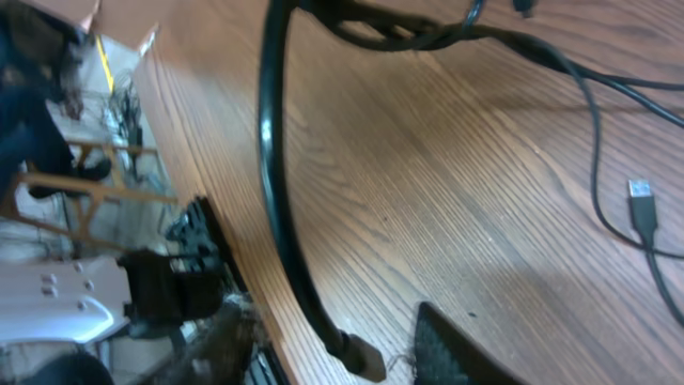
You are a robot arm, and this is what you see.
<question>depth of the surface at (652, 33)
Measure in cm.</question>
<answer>27.5 centimetres</answer>
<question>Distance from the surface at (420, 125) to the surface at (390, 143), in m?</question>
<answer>0.037 metres</answer>
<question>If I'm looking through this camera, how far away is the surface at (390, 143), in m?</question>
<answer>0.383 metres</answer>
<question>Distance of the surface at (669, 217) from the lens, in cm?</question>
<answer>25.3 centimetres</answer>
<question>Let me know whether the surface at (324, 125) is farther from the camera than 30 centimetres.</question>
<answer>yes</answer>
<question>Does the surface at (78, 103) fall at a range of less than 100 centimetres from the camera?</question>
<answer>no</answer>
